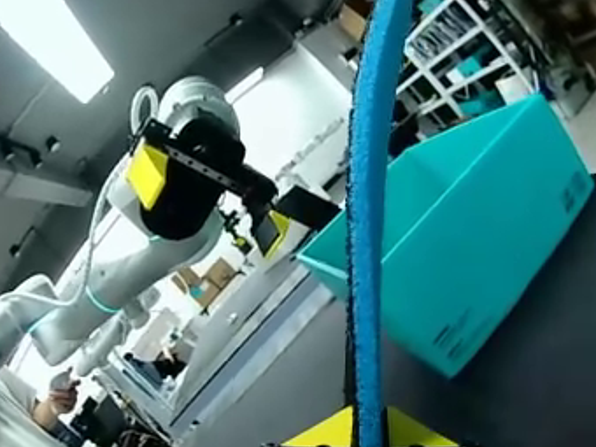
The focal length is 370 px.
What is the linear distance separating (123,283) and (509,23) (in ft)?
10.397

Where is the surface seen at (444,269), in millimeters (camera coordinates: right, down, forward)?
(128, 39, 304)

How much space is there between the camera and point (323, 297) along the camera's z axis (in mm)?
858

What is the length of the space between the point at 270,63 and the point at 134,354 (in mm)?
4098

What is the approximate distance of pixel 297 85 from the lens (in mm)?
4831

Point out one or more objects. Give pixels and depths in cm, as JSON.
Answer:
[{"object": "insole", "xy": [370, 191], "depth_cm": 7.4}]

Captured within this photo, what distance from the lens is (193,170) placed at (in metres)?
0.307

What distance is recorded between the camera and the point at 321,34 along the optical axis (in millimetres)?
4850

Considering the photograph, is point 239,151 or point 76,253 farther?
point 76,253

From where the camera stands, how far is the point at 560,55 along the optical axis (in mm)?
2328

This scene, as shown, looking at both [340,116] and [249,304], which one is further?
[340,116]

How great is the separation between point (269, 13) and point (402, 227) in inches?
202.96

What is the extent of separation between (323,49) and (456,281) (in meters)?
5.202

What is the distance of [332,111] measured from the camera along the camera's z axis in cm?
483.3

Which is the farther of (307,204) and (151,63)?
(151,63)

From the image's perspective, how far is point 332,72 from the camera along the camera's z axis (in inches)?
190.47

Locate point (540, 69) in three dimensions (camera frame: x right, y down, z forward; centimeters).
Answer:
(189.0, -136.7, 237.1)

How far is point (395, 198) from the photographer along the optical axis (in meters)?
0.676
